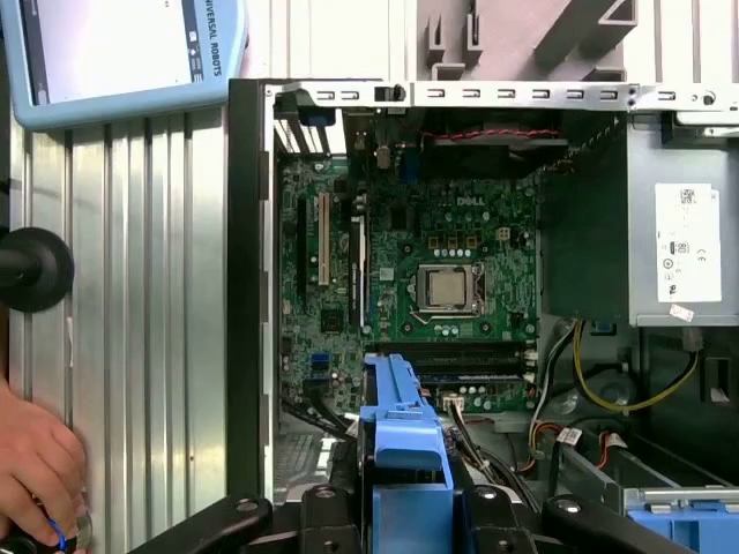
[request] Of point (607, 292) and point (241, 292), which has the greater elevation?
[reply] Point (241, 292)
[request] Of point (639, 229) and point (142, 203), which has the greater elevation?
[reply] Point (639, 229)
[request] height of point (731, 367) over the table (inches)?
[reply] 6.1 in
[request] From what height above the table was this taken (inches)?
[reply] 17.8 in
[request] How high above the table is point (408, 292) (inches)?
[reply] 0.7 in
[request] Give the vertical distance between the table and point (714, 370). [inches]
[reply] 6.0 in
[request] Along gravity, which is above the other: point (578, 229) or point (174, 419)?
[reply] Point (578, 229)
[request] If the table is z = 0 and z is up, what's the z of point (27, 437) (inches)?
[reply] 1.4 in
